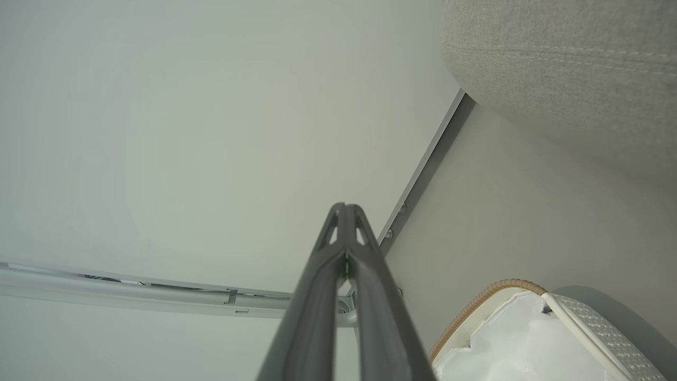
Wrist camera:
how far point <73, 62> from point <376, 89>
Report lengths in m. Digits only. 0.612
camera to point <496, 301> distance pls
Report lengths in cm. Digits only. 37.6
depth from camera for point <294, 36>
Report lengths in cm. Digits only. 52.4
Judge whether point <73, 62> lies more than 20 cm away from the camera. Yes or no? Yes
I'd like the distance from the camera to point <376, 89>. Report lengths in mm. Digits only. 602
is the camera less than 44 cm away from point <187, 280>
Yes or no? No
